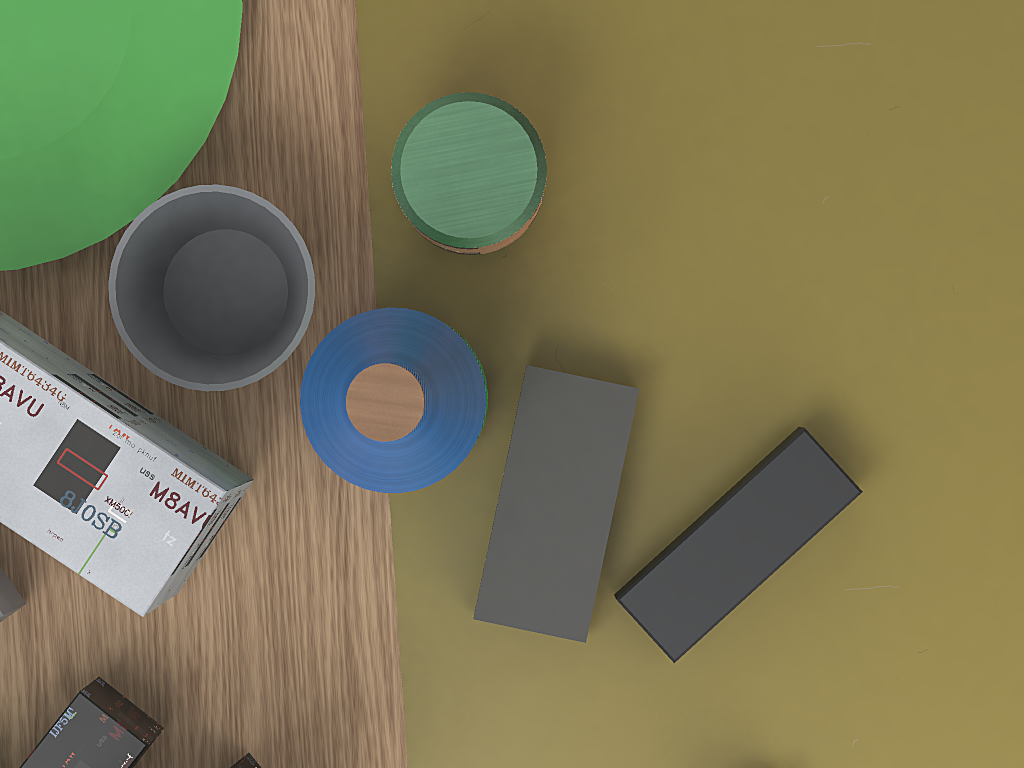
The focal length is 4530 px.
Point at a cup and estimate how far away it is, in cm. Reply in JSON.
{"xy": [211, 287], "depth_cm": 203.2}
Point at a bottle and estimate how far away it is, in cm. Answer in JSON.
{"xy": [393, 400], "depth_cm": 173.5}
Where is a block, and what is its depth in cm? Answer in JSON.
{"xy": [556, 503], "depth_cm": 199.7}
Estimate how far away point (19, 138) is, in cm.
203.1
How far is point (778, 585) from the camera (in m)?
2.037
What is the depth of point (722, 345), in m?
2.036
